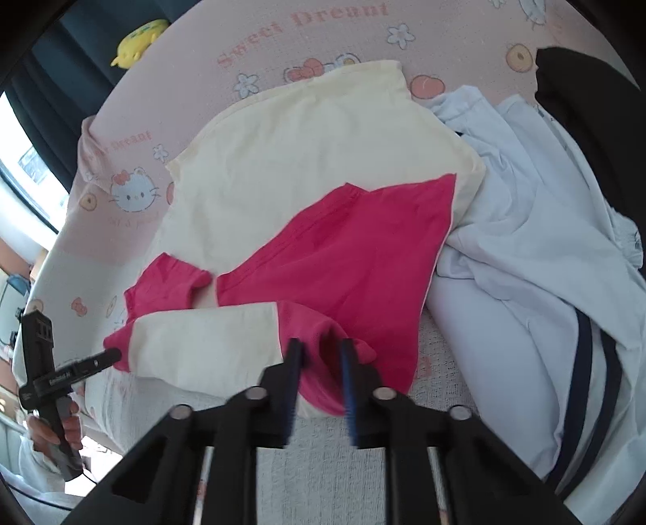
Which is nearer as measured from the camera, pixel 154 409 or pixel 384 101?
pixel 154 409

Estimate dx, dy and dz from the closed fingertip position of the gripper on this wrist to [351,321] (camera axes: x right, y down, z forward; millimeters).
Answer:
(18, -7, 31)

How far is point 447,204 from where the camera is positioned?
14.0 cm

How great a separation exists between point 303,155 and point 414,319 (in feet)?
0.87

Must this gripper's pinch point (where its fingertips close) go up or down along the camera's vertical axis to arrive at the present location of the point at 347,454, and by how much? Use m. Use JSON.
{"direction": "down", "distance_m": 0.085}

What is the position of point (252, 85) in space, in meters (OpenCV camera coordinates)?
(-0.125, -0.338, 0.335)

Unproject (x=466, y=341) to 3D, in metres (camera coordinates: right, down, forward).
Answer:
(0.077, 0.035, 0.114)

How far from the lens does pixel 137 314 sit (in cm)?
30.7

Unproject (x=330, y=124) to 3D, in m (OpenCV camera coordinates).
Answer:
(0.012, -0.218, 0.311)

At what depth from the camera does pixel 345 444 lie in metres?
0.14

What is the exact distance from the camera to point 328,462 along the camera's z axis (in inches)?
5.38

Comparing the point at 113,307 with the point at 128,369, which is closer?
the point at 128,369

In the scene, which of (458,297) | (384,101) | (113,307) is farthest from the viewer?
(113,307)

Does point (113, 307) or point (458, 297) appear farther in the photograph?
point (113, 307)

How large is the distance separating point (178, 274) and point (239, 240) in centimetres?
11.5

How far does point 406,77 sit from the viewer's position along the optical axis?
11.11 inches

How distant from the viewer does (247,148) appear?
1.208ft

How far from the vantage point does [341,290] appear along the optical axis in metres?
0.18

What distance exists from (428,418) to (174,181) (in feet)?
2.06

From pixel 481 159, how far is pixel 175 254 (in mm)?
419

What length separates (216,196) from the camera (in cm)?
36.8

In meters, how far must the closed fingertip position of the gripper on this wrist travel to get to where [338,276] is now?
0.07

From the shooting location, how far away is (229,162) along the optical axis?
38.2 cm

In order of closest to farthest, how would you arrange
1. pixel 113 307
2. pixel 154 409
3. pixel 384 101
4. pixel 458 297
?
pixel 458 297
pixel 154 409
pixel 384 101
pixel 113 307

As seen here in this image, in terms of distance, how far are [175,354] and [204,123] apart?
1.458ft

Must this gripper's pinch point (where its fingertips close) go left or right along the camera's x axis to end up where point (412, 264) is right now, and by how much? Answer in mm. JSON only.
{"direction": "right", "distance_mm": 56}

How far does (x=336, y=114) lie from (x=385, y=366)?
0.34m
